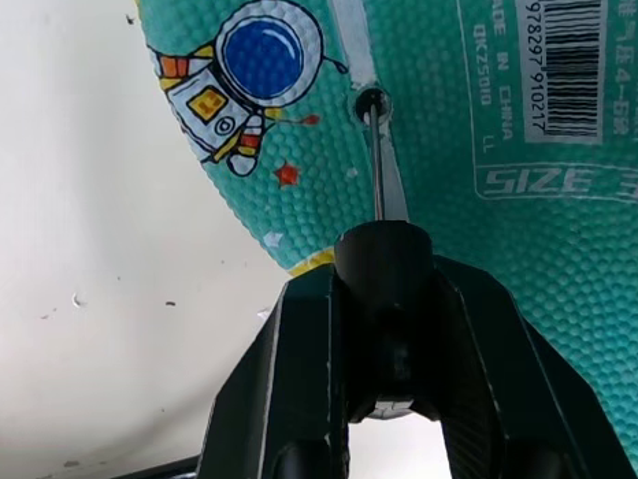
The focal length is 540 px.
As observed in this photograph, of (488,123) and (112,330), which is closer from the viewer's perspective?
(488,123)

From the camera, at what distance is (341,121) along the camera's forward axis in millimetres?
104

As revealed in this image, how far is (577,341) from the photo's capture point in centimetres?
10.8

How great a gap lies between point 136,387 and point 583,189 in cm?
13.3

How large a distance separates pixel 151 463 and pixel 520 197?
14.1 cm

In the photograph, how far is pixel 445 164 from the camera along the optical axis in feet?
0.354

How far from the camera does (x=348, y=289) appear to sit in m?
0.085

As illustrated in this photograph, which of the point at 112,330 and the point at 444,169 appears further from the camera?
the point at 112,330

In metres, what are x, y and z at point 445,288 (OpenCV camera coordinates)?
(0.019, 0.007, 0.083)

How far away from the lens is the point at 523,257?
4.31 inches

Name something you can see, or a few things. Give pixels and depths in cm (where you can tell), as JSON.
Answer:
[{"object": "barcode label", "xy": [560, 49], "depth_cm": 9.3}, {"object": "needle", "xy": [375, 166]}]

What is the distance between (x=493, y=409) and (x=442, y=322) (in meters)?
0.021

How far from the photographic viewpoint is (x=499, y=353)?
0.219 feet

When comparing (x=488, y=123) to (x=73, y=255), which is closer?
(x=488, y=123)

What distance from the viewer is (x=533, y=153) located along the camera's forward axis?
10.4cm

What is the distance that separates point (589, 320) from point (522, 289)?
0.57 inches

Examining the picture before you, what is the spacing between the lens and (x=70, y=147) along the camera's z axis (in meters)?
0.128

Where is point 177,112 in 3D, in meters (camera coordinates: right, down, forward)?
(-0.027, -0.024, 0.104)
